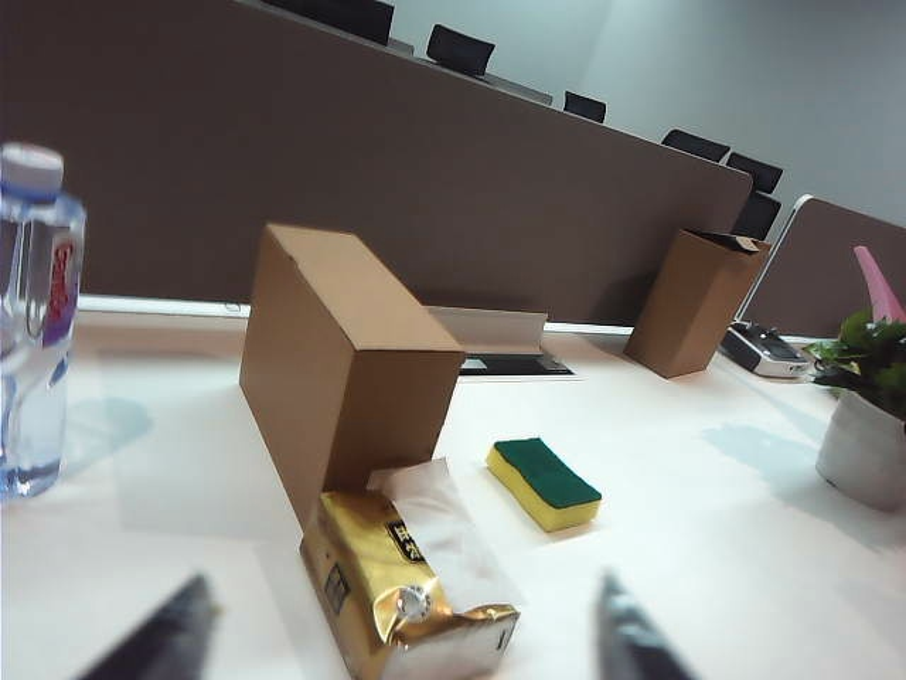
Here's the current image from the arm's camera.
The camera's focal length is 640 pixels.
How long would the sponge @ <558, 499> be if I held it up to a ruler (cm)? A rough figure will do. ~11 cm
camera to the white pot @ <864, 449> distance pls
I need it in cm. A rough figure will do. ~86 cm
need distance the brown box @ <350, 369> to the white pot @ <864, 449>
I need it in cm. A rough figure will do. ~76 cm
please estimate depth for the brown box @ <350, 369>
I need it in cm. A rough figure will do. ~43 cm
